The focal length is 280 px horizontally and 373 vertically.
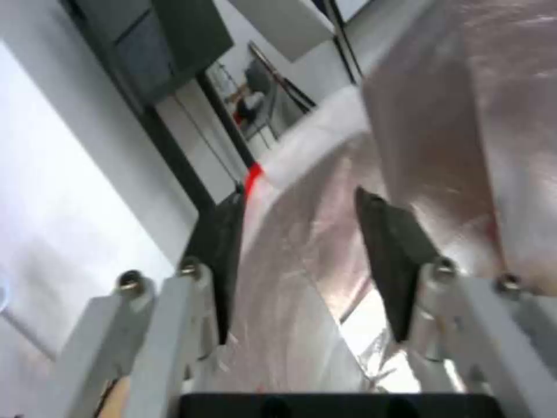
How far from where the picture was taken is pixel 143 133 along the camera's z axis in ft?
2.733

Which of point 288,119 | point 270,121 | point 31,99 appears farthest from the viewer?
point 288,119

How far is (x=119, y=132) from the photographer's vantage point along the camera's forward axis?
75.9 centimetres

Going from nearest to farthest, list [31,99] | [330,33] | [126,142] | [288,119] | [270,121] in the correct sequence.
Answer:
[31,99]
[126,142]
[330,33]
[270,121]
[288,119]

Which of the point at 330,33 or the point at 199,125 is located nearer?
the point at 199,125

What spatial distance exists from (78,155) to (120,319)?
0.741m

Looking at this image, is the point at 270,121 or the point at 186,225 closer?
the point at 186,225

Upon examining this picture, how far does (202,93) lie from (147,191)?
65.5cm

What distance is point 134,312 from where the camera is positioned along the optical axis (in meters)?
0.080

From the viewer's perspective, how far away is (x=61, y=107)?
0.637 metres

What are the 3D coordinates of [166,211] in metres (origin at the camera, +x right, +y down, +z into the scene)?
(-0.331, 0.005, 0.827)

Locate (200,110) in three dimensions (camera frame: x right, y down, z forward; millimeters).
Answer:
(-350, -328, 1255)

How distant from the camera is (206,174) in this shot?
3.729 ft

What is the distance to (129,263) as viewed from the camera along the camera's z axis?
77.5 cm

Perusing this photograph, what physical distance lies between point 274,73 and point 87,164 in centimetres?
215.0

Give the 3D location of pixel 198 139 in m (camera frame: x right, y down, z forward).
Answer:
(-0.331, -0.216, 1.163)

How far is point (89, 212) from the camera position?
2.368ft

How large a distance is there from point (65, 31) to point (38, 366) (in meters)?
0.766

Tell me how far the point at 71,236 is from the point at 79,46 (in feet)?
1.240

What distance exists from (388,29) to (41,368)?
2882 mm

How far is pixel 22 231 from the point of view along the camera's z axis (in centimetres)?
75.2

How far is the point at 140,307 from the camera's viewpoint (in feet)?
0.268
